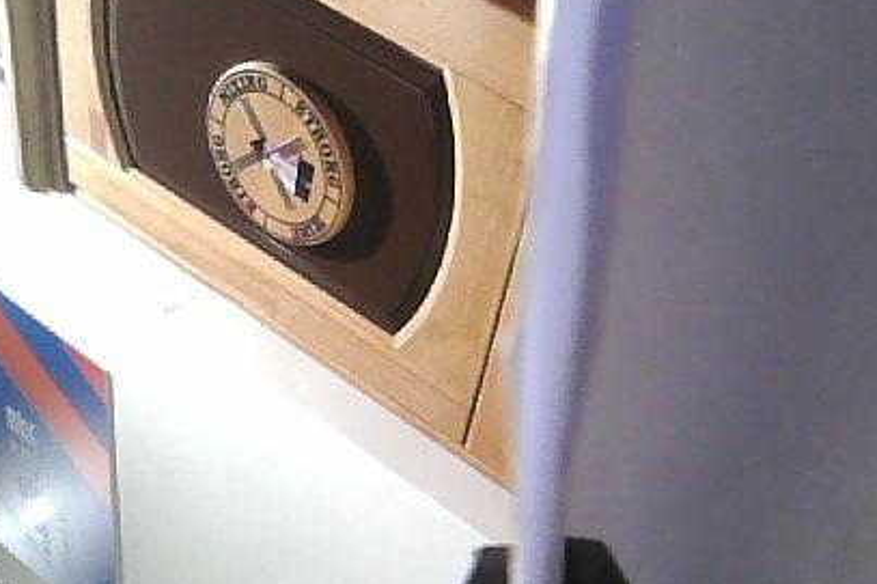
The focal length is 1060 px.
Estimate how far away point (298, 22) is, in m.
0.82
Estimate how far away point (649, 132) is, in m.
0.21
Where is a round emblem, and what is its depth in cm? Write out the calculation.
Location: (281, 151)
Edges: (237, 64), (325, 240)
Apparent span = √((325 − 237)² + (240 − 64)²) = 197 px
Real span ≈ 15.7 cm
Distance = focal length × real span ÷ apparent span = 1060 × 15.7 ÷ 197 = 84.5 cm
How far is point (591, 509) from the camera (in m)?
0.21
